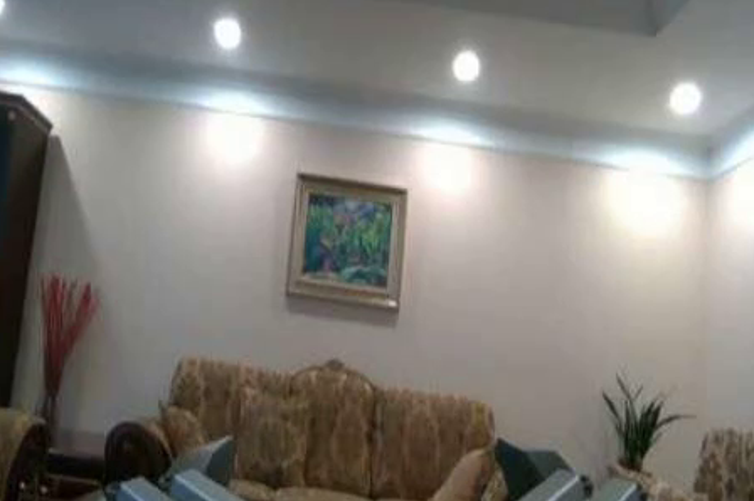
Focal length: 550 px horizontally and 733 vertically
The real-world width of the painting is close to 77 cm.
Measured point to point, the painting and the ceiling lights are 117 cm apart.
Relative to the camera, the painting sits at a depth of 383 cm.
